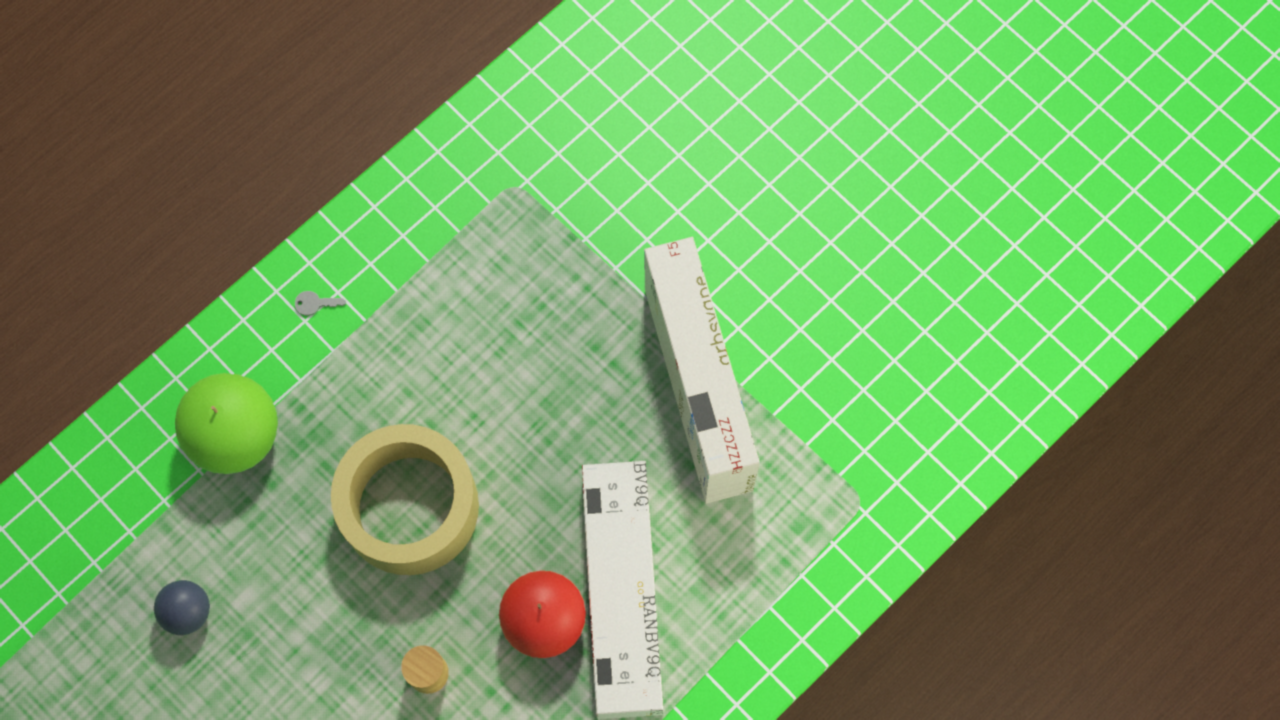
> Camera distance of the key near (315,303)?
roughly 1.4 m
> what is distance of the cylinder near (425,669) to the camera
roughly 1.3 m
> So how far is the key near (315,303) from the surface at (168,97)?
roughly 0.9 m
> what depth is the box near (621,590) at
roughly 1.3 m
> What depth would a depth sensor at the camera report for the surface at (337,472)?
roughly 1.3 m
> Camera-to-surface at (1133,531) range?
roughly 2.1 m
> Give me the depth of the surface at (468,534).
roughly 1.4 m
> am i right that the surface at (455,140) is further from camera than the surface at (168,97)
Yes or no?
no
